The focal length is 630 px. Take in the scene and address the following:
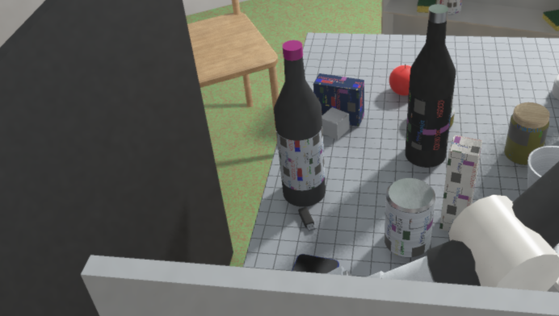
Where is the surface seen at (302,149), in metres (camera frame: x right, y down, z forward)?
(0.037, -0.014, 1.000)

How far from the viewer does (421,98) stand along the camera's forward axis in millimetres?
1041

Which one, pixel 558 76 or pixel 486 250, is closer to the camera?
pixel 486 250

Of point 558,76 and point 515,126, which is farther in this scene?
point 558,76

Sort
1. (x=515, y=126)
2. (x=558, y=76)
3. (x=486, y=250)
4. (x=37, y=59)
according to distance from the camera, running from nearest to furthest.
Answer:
1. (x=486, y=250)
2. (x=37, y=59)
3. (x=515, y=126)
4. (x=558, y=76)

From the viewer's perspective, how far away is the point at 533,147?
1.081 meters

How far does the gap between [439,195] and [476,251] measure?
48.4 cm

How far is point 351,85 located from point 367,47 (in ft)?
0.977

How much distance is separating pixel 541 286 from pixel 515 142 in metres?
0.533

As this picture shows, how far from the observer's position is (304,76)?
94.5 cm

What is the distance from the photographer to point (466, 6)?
89.12 inches

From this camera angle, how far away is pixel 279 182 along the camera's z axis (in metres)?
1.137

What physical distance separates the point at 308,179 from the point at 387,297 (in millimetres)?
587

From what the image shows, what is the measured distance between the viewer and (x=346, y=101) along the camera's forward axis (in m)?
1.209

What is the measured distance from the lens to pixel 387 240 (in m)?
0.986

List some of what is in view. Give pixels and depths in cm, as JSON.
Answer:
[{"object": "bottle", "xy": [430, 95], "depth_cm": 102.8}, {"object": "box", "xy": [341, 95], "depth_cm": 120.4}, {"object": "block", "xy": [335, 122], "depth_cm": 118.9}]

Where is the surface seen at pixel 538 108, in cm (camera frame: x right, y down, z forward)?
(45.2, -8.7, 107.5)

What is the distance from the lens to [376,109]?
1.277 meters
